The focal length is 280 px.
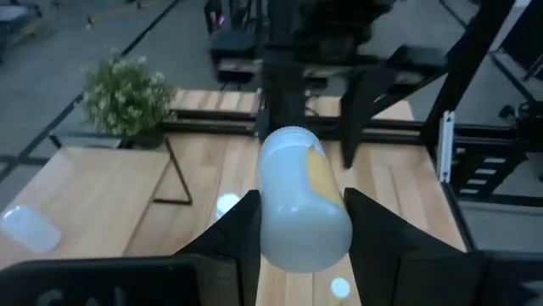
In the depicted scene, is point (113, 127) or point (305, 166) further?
point (113, 127)

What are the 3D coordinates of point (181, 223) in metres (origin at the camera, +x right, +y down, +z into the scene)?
(-0.179, 0.132, 0.535)

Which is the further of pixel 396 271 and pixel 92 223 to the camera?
pixel 92 223

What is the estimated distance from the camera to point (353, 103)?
219mm

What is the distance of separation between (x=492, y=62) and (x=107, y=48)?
4.089 m

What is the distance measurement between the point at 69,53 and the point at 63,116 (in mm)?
1193

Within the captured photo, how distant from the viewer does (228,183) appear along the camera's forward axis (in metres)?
0.603

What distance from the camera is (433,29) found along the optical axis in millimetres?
3334

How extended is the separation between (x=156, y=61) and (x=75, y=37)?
4.060 feet

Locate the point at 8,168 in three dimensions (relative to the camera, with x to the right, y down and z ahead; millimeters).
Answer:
(-1669, 79, 1714)

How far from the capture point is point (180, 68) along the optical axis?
2.655m

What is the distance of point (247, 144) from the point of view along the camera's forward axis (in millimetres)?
689

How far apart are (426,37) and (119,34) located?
357.6cm

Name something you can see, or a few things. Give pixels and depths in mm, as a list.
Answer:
- pale bottle [302,200]: 86 mm

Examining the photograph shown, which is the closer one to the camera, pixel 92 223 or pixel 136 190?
pixel 92 223

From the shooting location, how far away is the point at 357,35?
211 mm

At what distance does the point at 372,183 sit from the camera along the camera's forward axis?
1.971 feet

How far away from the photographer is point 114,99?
0.517 meters
